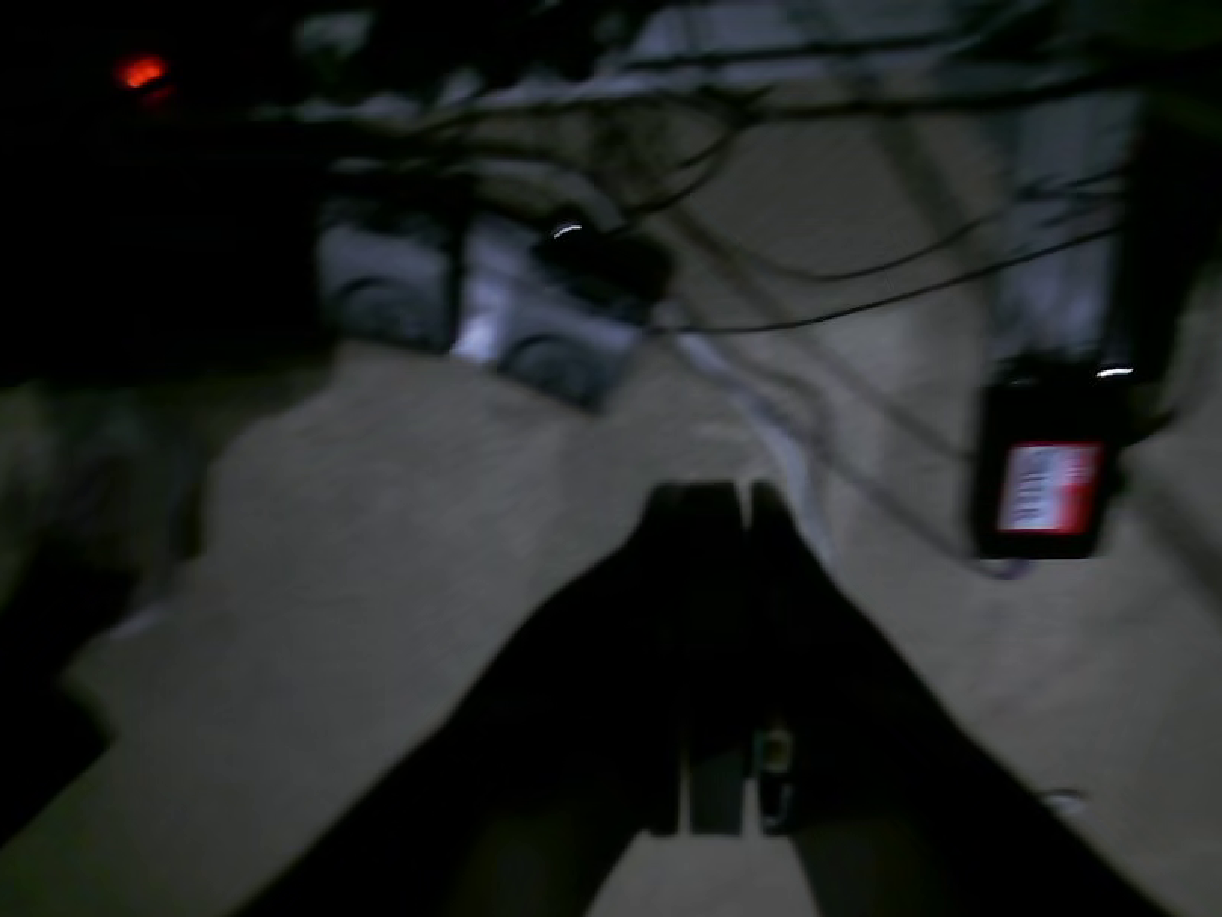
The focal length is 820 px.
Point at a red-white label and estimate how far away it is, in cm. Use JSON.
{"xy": [1049, 466], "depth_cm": 57.5}
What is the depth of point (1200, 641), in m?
0.758
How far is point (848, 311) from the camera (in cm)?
60.2
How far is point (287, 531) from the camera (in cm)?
72.9
